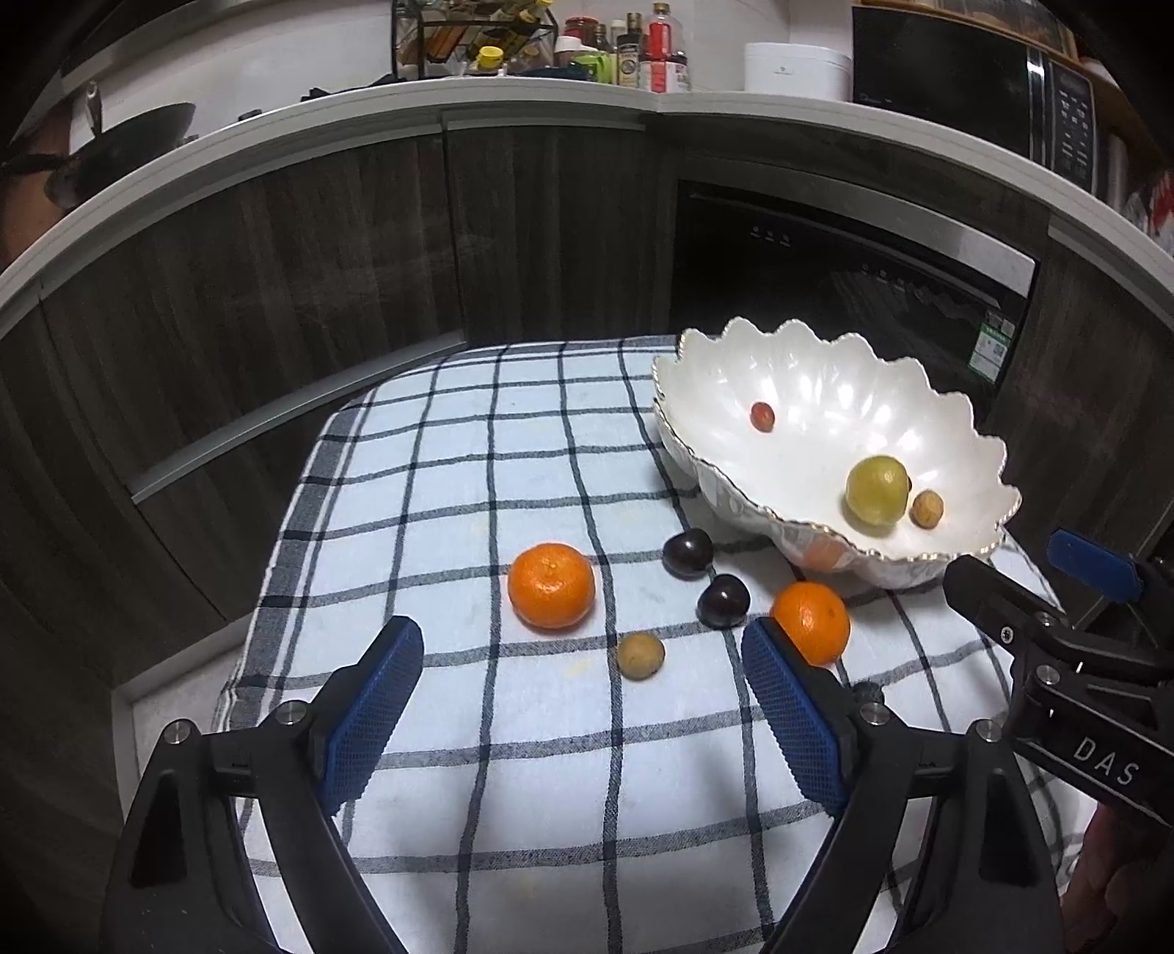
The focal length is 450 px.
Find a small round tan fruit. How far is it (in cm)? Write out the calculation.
Position in the image: (637, 654)
Opposite edges: (616, 656), (664, 656)
Size in pixels = 664 − 616 = 48 px
Actual size ≈ 2.3 cm
Distance = focal length × actual size / size in pixels = 450 × 2.3 / 48 = 21.6 cm
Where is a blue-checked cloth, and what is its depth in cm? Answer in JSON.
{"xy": [548, 803], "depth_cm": 16.0}
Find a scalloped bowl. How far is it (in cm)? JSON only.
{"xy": [845, 405], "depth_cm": 35.5}
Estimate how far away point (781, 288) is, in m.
0.590
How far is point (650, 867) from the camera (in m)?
0.136
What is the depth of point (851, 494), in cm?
25.7
